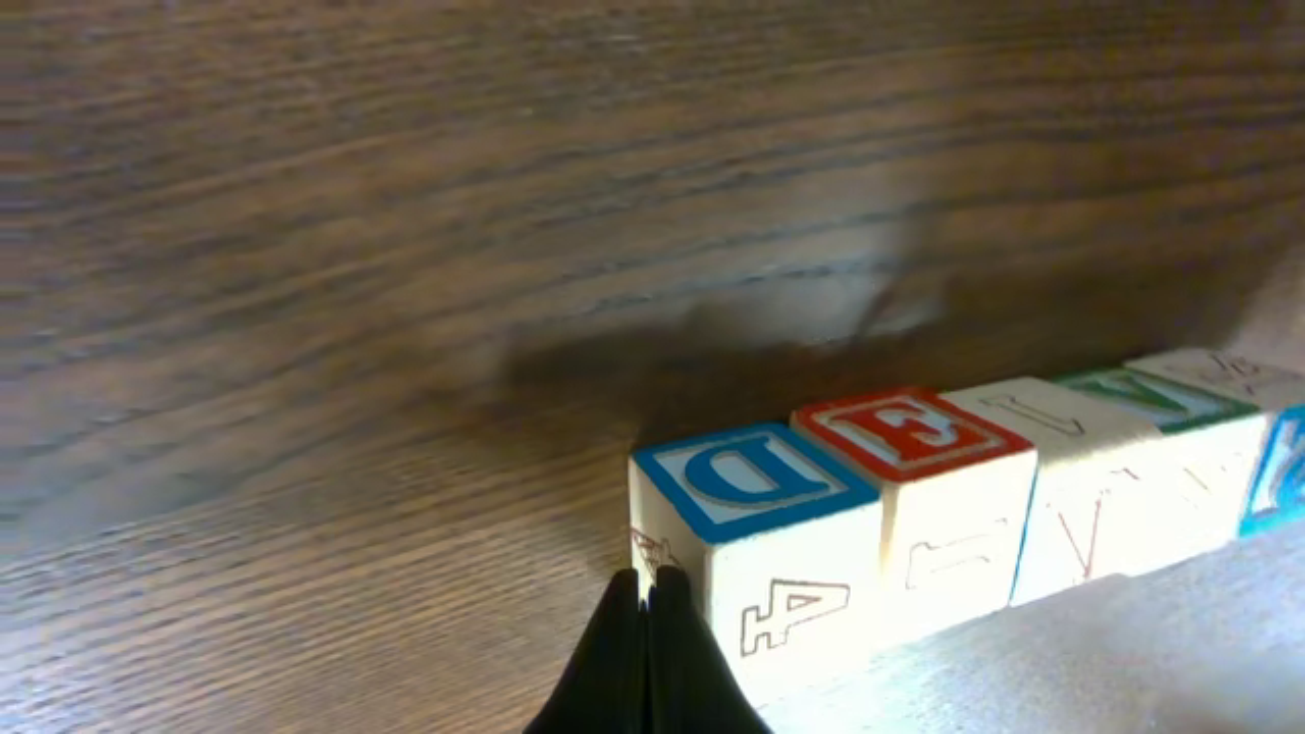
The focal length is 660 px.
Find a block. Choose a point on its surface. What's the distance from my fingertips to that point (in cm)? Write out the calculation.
Where the fingertips would meet: pixel (645, 602), depth ≈ 9.5 cm
Block: pixel (949, 465), depth ≈ 10.0 cm
Ahead = object depth - fingertip depth = 10.0 - 9.5 = 0.5 cm
Right of the fingertips ≈ 4.6 cm
Down from the fingertips ≈ -1.9 cm
Distance = √(ahead² + right² + down²) = √(0.5² + 4.6² + (-1.9)²) = 5.0 cm
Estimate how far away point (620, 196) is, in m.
0.099
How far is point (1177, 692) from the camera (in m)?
0.227
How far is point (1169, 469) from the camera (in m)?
0.118
